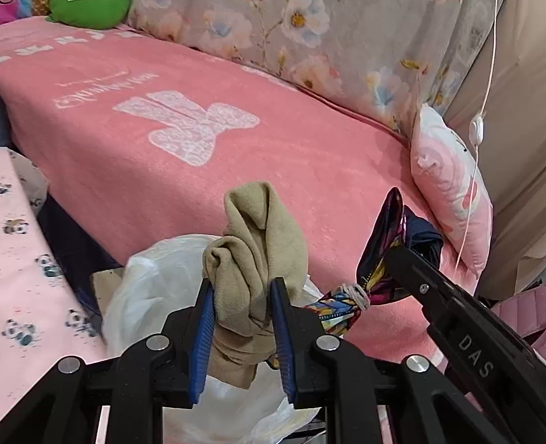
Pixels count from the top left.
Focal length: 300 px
[INFO] lens-to-pink blanket @ (x=241, y=146) distance (cm): 51.8
[INFO] nearer to lens (point (x=163, y=110) / the white plastic bag @ (x=164, y=281)): white plastic bag @ (x=164, y=281)
[INFO] distance camera to point (x=92, y=341) (cm): 22.9
[INFO] point (x=52, y=139) depth estimate (cm): 42.6
[INFO] point (x=451, y=309) depth value (cm): 10.2
[INFO] far object point (x=36, y=378) vs point (x=391, y=45): point (x=391, y=45)
[INFO] point (x=153, y=1) z-depth (cm): 82.3
[INFO] measured distance the white plastic bag @ (x=164, y=281) to point (x=451, y=309) (cm): 32.6
